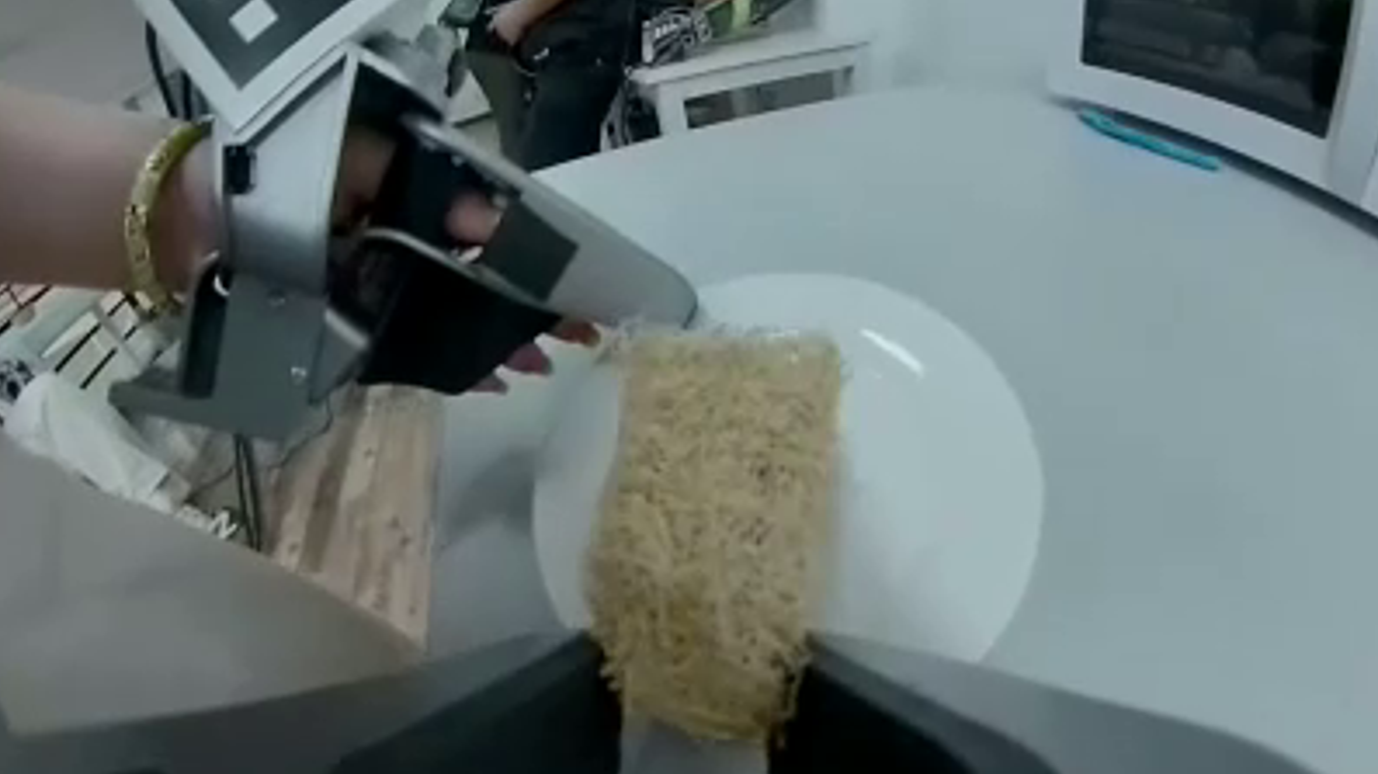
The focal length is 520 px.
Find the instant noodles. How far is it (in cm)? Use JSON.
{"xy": [709, 498], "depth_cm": 9.7}
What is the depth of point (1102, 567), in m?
0.123
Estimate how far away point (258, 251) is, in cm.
10.3
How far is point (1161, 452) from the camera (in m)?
0.145
